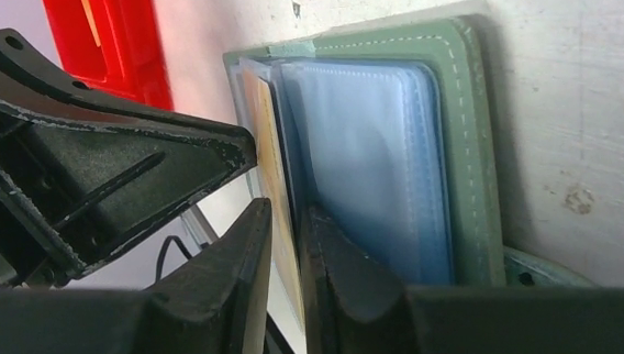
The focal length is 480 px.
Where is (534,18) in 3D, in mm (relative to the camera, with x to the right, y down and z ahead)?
(32, -23, 69)

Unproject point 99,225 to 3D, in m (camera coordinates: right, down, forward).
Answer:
(-0.087, 0.020, 0.193)

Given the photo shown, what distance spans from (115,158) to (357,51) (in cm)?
11.9

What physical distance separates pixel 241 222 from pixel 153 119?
88 mm

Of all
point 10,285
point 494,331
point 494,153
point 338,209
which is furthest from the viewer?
point 10,285

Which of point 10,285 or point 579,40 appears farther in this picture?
point 10,285

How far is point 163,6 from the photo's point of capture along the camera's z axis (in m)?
0.328

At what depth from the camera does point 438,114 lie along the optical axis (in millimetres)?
86

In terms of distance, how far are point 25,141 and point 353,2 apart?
141mm

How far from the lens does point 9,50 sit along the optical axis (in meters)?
0.187

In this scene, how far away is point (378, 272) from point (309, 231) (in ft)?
0.094

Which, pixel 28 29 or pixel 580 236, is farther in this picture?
pixel 28 29

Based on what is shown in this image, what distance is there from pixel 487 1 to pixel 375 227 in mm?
57

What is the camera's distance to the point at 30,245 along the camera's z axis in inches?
7.36

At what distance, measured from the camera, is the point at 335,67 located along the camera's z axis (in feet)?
0.358

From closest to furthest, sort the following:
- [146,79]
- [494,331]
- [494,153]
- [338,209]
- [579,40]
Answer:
1. [494,331]
2. [579,40]
3. [494,153]
4. [338,209]
5. [146,79]

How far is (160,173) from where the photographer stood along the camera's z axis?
188mm

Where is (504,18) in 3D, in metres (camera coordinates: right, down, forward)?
(0.030, -0.025, 0.073)

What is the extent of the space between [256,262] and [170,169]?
104 millimetres

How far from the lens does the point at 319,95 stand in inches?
4.74

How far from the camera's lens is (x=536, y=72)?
72 mm

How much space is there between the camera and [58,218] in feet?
0.594

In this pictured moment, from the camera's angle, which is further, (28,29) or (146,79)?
(28,29)
